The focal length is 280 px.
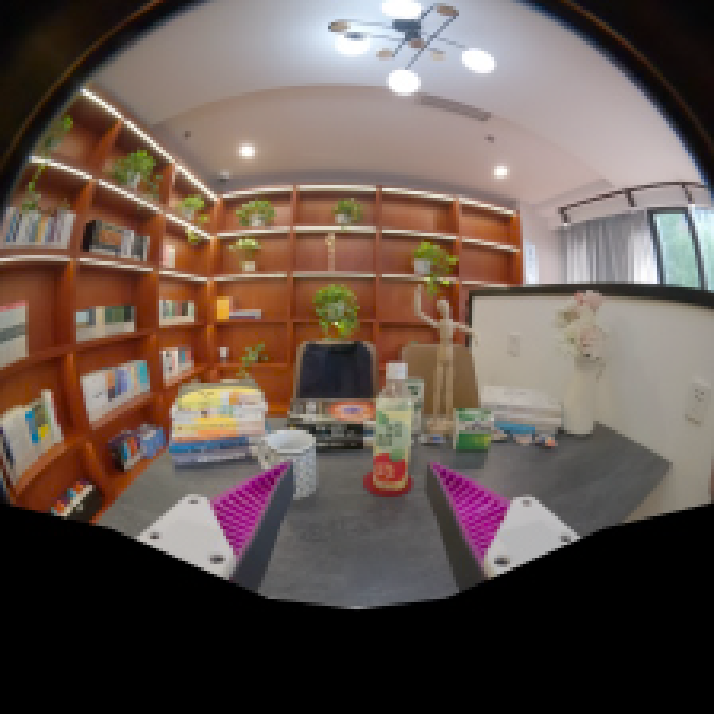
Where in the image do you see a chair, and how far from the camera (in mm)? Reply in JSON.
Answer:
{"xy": [336, 377], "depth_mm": 1243}

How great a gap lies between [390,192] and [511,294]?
6.291ft

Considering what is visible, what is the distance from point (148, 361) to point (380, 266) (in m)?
2.16

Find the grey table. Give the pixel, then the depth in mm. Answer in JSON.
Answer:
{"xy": [358, 543], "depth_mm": 306}

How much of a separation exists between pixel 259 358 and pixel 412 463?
7.948 feet

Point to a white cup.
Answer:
(294, 463)

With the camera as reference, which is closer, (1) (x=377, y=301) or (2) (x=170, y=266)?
(2) (x=170, y=266)

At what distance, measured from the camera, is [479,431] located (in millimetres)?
547

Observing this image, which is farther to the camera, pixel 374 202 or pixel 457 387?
pixel 374 202

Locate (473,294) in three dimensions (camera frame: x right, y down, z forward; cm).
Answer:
(66.8, -35.4, 150.4)

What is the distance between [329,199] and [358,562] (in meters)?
2.89

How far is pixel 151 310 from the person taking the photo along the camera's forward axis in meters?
1.53

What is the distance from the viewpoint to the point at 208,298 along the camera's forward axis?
2.41m

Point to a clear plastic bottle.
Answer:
(390,431)

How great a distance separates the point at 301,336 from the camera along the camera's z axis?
2673 mm

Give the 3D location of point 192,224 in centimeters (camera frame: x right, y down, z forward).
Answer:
(-143.6, -113.1, 189.1)

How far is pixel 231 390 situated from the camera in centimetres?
59.1

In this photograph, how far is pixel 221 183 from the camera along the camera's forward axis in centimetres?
223.0

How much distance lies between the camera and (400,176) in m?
2.38

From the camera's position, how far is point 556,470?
16.51 inches

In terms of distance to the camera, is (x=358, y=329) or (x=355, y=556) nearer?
(x=355, y=556)
